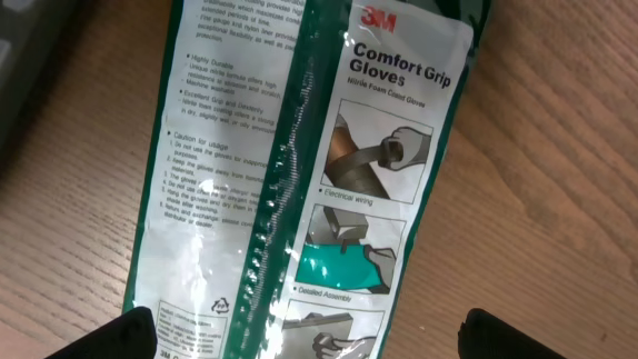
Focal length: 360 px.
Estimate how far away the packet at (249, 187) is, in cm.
16.9
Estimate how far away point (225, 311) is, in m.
0.17
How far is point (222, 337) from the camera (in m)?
0.17
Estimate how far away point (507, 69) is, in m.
0.18
